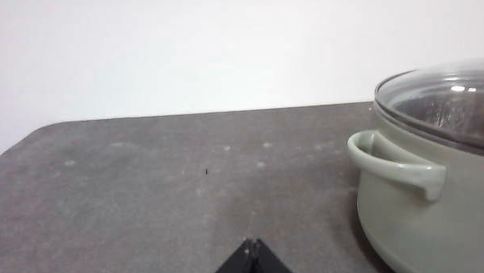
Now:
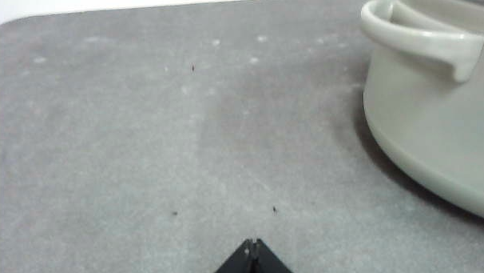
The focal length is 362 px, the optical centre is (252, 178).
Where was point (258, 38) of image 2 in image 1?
[264, 145]
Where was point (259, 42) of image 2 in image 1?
[264, 148]
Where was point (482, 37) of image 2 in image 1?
[444, 168]
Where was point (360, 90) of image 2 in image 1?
[355, 194]
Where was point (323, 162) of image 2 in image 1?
[323, 262]
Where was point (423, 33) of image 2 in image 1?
[397, 164]
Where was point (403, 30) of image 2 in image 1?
[381, 162]
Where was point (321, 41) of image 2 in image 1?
[319, 148]
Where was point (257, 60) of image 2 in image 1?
[263, 164]
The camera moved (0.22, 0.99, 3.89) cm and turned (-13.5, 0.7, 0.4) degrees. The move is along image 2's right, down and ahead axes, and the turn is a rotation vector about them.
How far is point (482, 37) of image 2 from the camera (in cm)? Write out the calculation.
Same point in image 1: (444, 168)
Lens distortion: small
With the camera's turn undone = (444, 168) rotated by (13.5, -0.7, -0.4) degrees = (445, 79)
Disparity in y = 79 − 37 = 42 px
Pixels from centre = 79 − 178 = -99 px
Depth = (focal length × move down − pixels from centre × move ahead) ÷ disparity = (362 × 0.99 − (-99) × 3.89) ÷ 42 = (358.38 − (-385.11)) ÷ 42 = 743.49 ÷ 42 = 17.7 cm
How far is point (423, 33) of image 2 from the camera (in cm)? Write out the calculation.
Same point in image 1: (397, 164)
Lens distortion: small
With the camera's turn undone = (397, 164) rotated by (13.5, -0.7, -0.4) degrees = (397, 75)
Disparity in y = 75 − 33 = 42 px
Pixels from centre = 75 − 178 = -103 px
Depth = (focal length × move down − pixels from centre × move ahead) ÷ disparity = (362 × 0.99 − (-103) × 3.89) ÷ 42 = (358.38 − (-400.67)) ÷ 42 = 759.05 ÷ 42 = 18.1 cm
